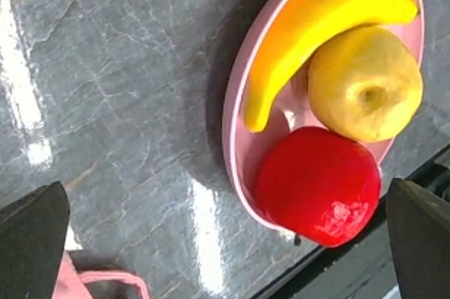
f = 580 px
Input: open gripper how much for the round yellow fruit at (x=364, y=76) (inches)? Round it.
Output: Roughly 3 inches
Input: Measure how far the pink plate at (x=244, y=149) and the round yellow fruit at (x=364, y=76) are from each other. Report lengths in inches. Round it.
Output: Roughly 3 inches
